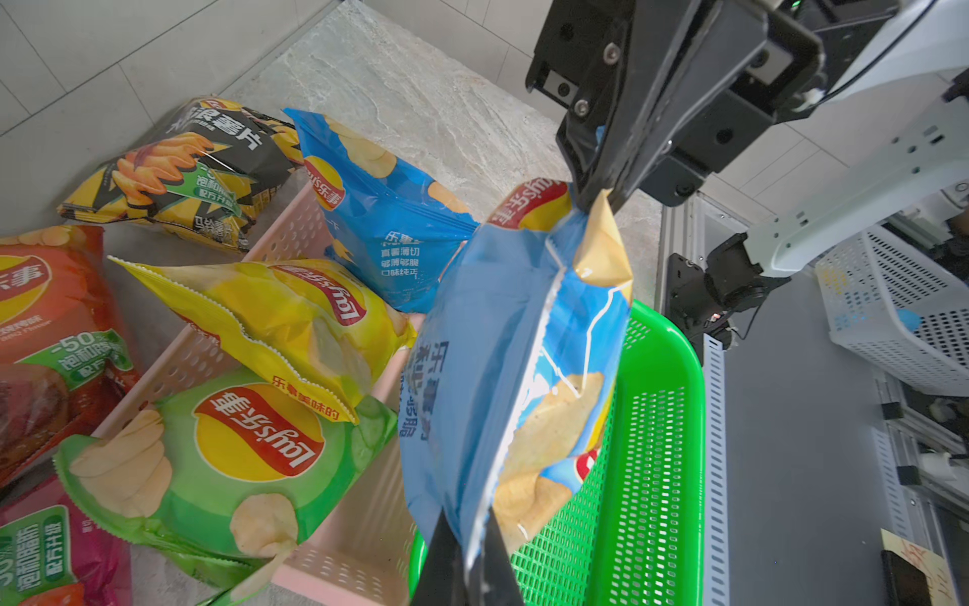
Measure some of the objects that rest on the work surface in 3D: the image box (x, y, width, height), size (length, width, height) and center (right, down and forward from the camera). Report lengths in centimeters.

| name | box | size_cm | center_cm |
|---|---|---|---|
| black chip bag | [58, 97, 235, 154] | [17.1, 14.0, 8.3] | [-29.3, -11.4, 35.5] |

